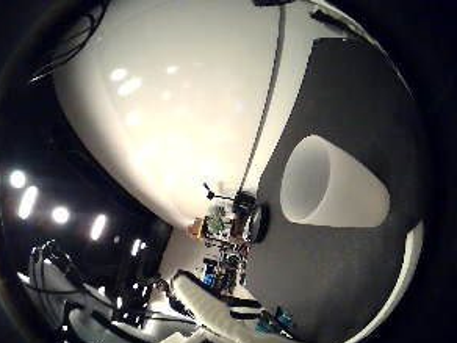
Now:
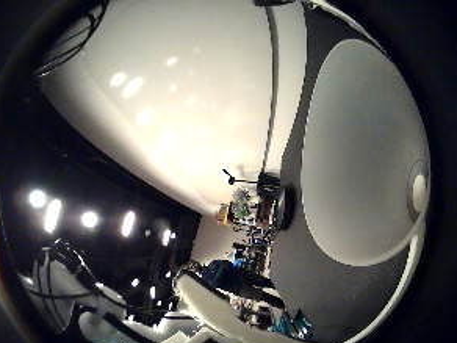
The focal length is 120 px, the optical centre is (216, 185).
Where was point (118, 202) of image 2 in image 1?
[90, 202]
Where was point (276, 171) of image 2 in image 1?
[252, 190]
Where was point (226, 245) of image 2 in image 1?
[196, 260]
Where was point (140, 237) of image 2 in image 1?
[108, 242]
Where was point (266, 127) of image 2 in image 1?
[251, 147]
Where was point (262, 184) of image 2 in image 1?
[238, 201]
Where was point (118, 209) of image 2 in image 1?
[89, 208]
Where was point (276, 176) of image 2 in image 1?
[252, 195]
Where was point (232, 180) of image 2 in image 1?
[211, 195]
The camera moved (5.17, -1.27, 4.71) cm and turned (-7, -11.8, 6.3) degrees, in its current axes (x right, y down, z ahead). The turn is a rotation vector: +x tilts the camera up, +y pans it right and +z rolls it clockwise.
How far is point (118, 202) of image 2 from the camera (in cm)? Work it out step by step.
In image 1: (90, 202)
Lens distortion: too large to triangulate
Estimated depth ≈ 242.9 cm
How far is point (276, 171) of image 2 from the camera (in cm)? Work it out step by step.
In image 1: (252, 190)
Lens distortion: small
Corrected for the turn = (252, 190) rotated by (7, 11.8, -6.3) degrees = (281, 169)
Shift in x = 281 − 276 = 5 px, too small to triangulate
Estimated depth ≈ 120.0 cm
